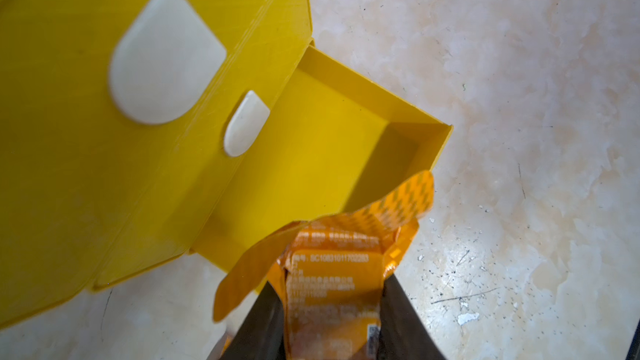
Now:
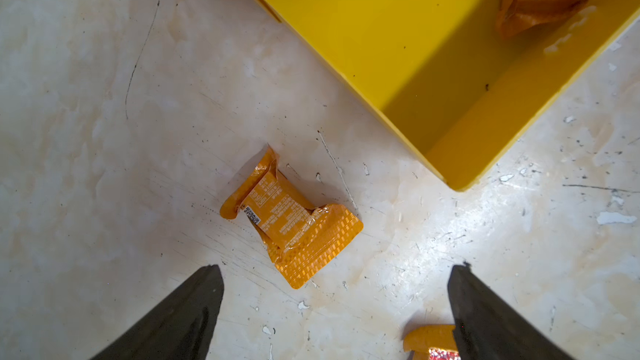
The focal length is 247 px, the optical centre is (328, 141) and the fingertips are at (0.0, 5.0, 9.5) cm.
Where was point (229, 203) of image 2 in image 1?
out of view
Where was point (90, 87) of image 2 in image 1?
[67, 321]
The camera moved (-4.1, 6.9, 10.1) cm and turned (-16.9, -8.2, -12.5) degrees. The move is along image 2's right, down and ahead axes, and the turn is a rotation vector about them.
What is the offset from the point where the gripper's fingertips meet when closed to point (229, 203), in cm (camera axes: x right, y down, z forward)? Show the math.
In image 1: out of view, so can't triangulate
Depth ≈ 16.8 cm
Right of the camera ≈ -6.8 cm
Down from the camera ≈ 3.9 cm
From the fingertips = (right, down, depth) - fingertips = (-6.8, 3.9, 16.8) - (0.0, 5.0, 9.5) = (-6.8, -1.1, 7.3) cm
Between the fingers? no
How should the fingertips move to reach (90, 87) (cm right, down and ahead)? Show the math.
In image 1: (67, 321)
Lens distortion: small, but non-square pixels can throw off triangulation
Depth ≈ 19.6 cm
Right of the camera ≈ -19.0 cm
Down from the camera ≈ -4.0 cm
From the fingertips = (right, down, depth) - fingertips = (-19.0, -4.0, 19.6) - (0.0, 5.0, 9.5) = (-19.0, -9.0, 10.1) cm
Between the fingers? no
